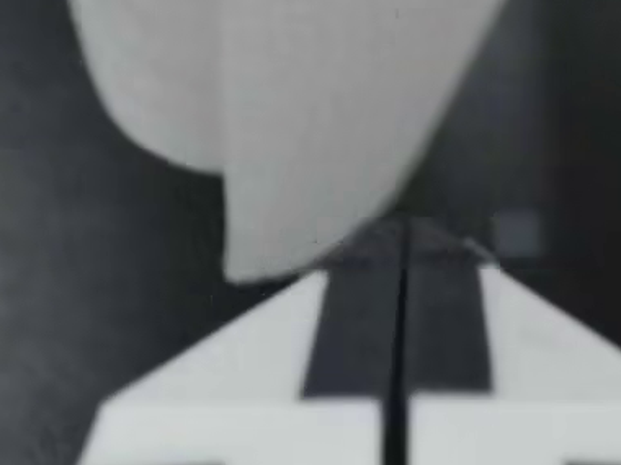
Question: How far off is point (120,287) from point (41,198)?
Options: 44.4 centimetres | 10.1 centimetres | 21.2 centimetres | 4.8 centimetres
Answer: 4.8 centimetres

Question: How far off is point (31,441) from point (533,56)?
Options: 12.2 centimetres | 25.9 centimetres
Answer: 25.9 centimetres

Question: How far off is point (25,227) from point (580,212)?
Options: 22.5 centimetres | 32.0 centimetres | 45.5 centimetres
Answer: 22.5 centimetres

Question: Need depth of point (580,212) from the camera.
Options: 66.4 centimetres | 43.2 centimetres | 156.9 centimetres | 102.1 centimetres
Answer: 43.2 centimetres

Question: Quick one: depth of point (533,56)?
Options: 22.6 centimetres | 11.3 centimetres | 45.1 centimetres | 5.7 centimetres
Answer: 45.1 centimetres

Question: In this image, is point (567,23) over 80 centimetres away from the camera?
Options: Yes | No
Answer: No

